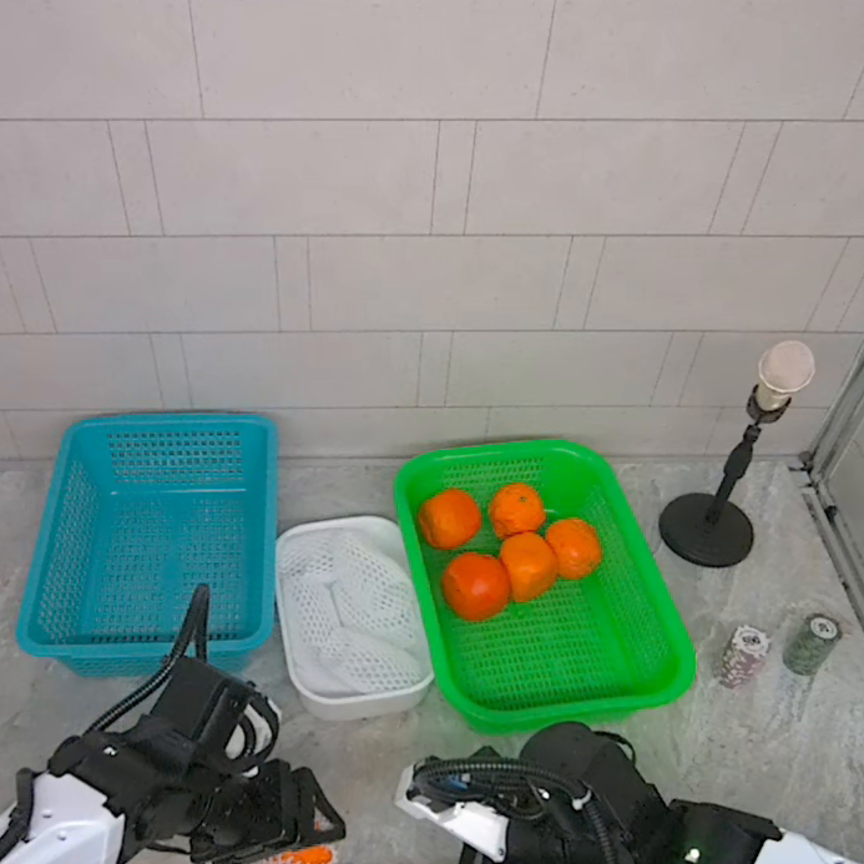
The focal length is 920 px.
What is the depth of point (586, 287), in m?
1.069
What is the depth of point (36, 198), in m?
0.975
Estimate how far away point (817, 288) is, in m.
1.065
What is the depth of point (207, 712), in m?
0.664
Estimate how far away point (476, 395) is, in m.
1.193
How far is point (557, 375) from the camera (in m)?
1.155
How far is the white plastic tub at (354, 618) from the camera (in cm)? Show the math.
True size ≈ 22.3 cm
Endpoints: (343, 517), (365, 719)
Size in the image = sqrt((365 - 343)^2 + (719 - 517)^2) = 203 px
Distance from the camera = focal length * true size / size in the image = 920 * 22.3 / 203 = 101.1 cm
